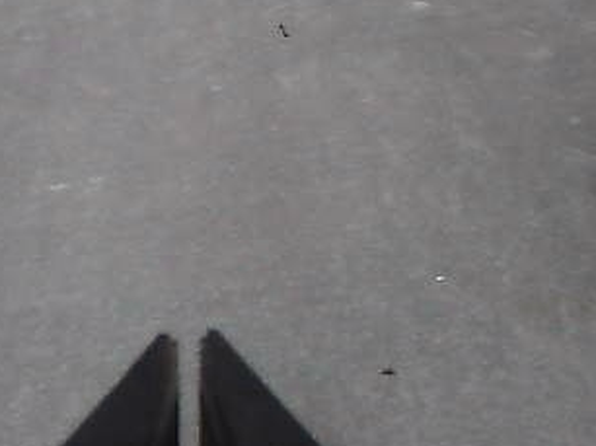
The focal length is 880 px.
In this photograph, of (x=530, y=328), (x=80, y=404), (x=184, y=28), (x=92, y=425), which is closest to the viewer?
(x=92, y=425)

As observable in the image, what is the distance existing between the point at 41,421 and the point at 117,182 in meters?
0.12

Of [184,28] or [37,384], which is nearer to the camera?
[37,384]

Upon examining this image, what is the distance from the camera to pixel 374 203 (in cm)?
35.0

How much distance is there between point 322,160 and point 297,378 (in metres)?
0.12

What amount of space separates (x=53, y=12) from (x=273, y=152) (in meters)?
0.21

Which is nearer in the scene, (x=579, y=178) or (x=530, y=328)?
(x=530, y=328)

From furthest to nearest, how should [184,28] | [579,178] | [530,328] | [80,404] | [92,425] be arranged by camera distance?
[184,28], [579,178], [530,328], [80,404], [92,425]

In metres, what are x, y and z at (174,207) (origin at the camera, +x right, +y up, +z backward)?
(-0.049, 0.006, -0.352)

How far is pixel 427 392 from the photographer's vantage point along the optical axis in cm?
27.6

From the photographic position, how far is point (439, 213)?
342 mm

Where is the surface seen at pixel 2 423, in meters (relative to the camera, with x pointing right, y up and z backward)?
(-0.090, -0.061, -0.268)

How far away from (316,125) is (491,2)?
0.15 meters

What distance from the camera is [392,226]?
0.34 m

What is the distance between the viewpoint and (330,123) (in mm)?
397

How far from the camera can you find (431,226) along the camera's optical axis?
336 millimetres

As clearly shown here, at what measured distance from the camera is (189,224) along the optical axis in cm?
34.2

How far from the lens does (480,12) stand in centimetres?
47.9

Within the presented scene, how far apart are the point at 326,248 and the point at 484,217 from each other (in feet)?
0.20

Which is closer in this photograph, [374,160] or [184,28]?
[374,160]

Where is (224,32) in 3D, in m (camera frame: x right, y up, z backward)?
(-0.039, 0.104, -0.475)

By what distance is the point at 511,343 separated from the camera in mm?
290

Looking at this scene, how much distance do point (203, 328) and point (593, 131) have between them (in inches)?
7.43
